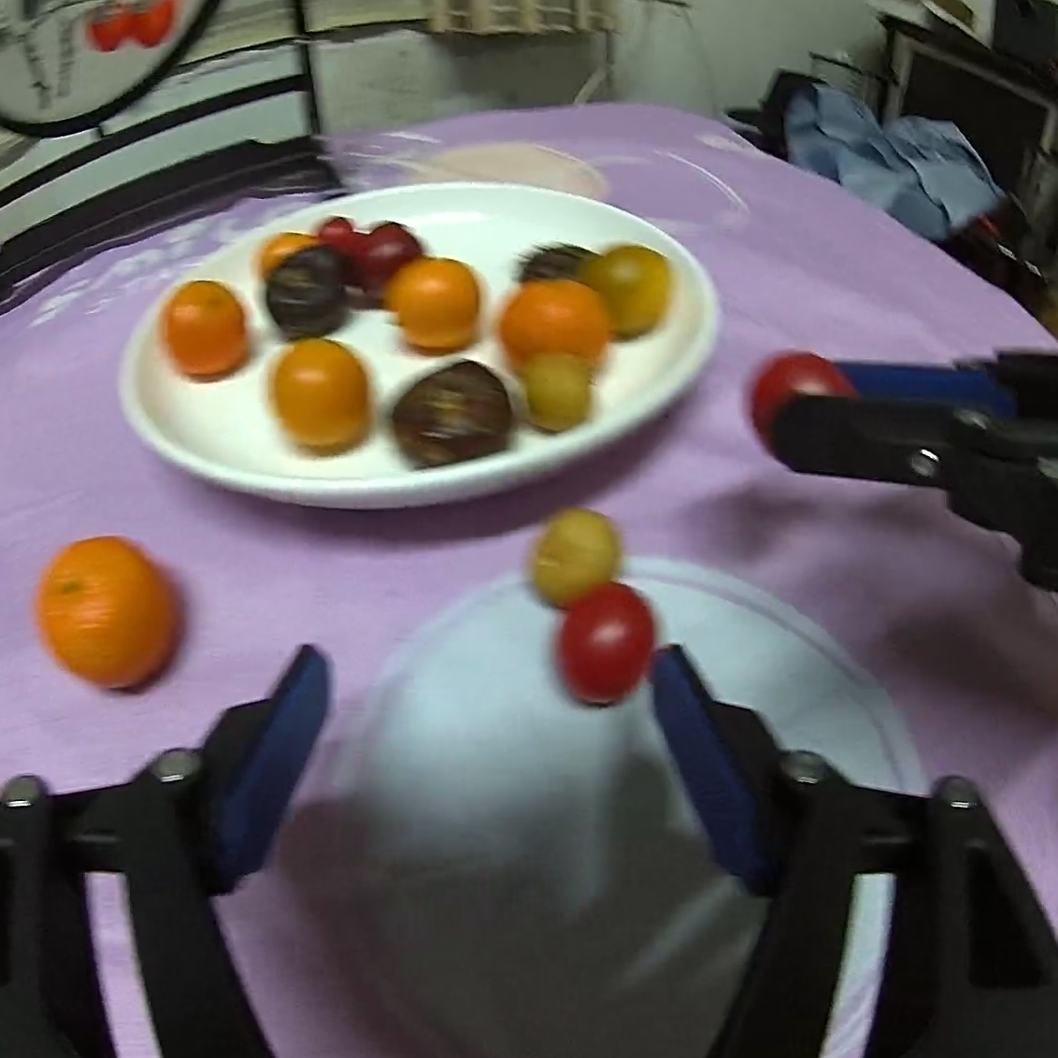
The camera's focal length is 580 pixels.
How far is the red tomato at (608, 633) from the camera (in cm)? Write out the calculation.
True size ~ 3.0 cm
Edge pixels: (586, 702), (625, 585)
Apparent size = sqrt((625 - 586)**2 + (702 - 585)**2) = 123 px
Depth = focal length * true size / apparent size = 580 * 3.0 / 123 = 14.1 cm
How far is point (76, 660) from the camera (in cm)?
12.6
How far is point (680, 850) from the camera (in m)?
0.12
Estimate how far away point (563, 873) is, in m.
0.12
